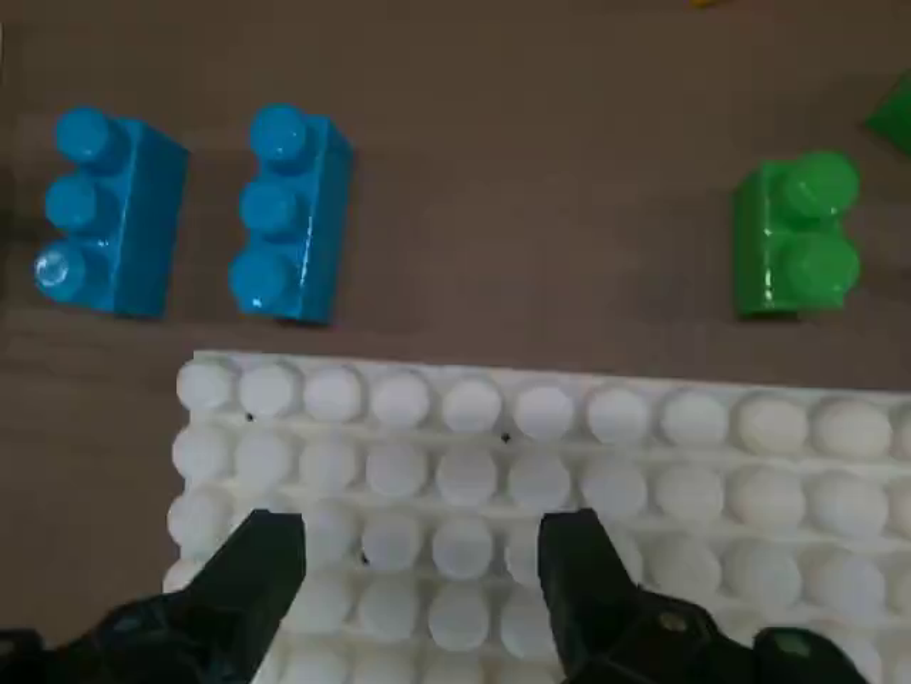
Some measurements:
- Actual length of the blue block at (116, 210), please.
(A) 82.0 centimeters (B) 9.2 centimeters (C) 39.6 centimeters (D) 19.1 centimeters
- (B) 9.2 centimeters
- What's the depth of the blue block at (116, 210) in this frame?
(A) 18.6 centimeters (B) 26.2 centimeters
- (B) 26.2 centimeters
